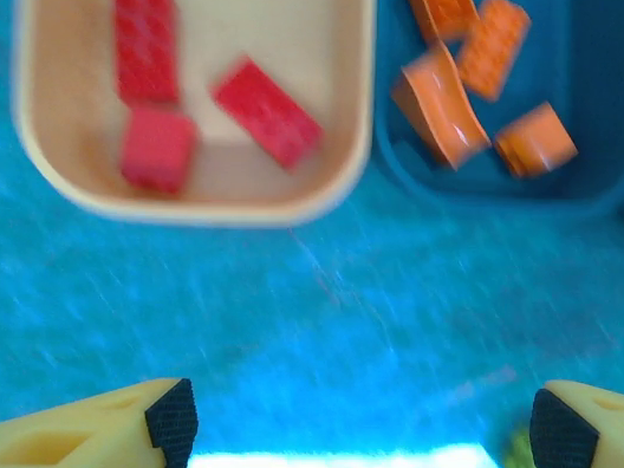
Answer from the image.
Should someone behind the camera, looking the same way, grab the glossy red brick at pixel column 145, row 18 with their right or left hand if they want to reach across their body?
right
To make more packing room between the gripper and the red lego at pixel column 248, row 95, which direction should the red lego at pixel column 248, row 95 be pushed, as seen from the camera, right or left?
left
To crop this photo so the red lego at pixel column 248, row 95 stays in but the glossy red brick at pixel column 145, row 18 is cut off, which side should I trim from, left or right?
left
